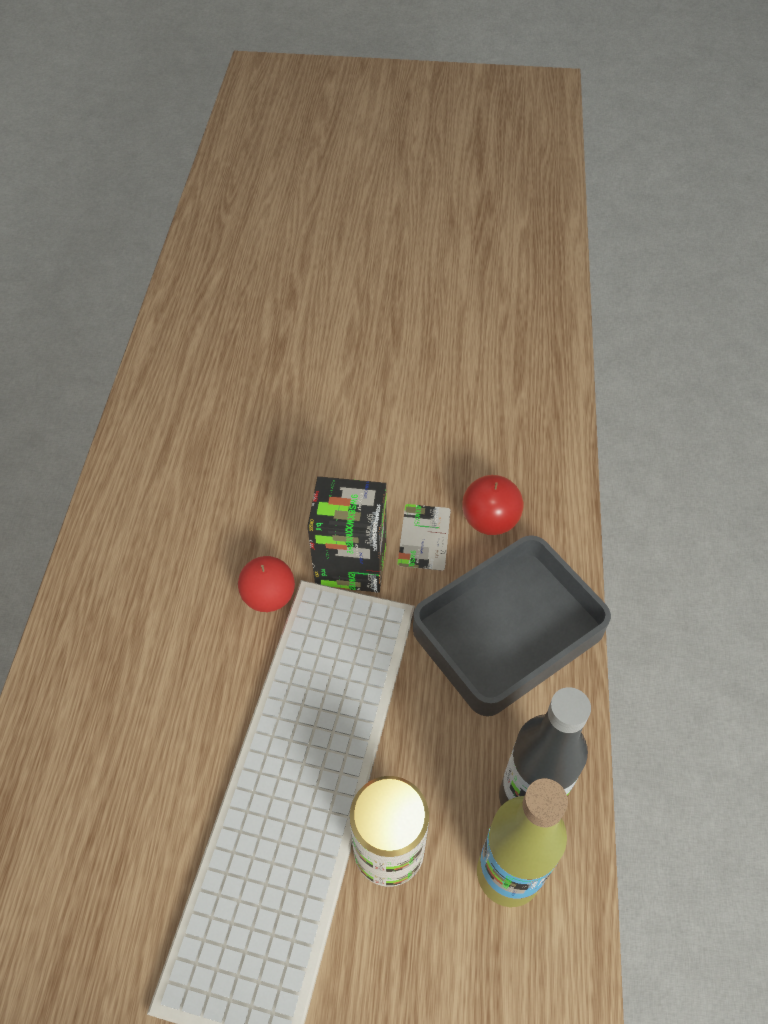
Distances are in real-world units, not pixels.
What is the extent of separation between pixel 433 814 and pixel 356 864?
86 millimetres

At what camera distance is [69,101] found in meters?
2.883

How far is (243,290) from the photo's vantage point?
1.264 meters

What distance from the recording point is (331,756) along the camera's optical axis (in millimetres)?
868

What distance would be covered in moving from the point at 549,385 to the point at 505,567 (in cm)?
28.9

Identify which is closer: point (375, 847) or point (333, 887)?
point (375, 847)

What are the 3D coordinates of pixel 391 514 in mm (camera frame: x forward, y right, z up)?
(1048, 9, -3)

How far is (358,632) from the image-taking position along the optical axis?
94.3cm

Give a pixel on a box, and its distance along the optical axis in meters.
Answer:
[348,533], 0.894 meters

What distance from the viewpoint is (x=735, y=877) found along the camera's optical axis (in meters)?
1.546

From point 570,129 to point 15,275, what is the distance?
1.611m

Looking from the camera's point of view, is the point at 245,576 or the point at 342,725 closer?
the point at 342,725

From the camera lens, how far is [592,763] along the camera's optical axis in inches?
34.68

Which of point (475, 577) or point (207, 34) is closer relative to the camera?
point (475, 577)

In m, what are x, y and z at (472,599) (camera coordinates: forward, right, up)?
(0.981, 0.098, -0.097)

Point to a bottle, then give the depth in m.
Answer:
(549,746), 0.708 m

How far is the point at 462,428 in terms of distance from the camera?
1122mm

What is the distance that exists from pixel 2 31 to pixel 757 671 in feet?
10.497

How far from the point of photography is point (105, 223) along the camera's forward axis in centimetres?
253.8
